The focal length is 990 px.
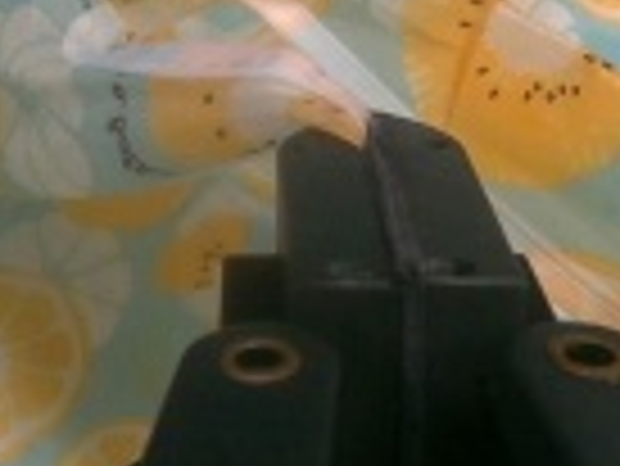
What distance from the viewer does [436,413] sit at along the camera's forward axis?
0.08m

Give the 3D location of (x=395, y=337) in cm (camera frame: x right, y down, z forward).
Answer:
(0.7, 0.9, 8.5)

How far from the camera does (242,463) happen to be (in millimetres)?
64

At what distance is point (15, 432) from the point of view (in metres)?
0.24

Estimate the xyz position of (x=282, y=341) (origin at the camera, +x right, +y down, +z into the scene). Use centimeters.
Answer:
(-0.2, 0.8, 7.6)

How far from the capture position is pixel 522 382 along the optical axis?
0.07 metres

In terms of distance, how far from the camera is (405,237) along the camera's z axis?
0.297 feet

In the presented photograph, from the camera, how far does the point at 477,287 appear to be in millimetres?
84

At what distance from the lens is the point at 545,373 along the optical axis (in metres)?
0.07

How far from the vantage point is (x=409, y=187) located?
10.4 cm

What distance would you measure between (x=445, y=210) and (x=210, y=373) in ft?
0.11

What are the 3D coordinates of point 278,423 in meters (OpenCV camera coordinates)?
(-0.002, 0.013, 0.068)

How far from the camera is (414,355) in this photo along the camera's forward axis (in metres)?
0.08
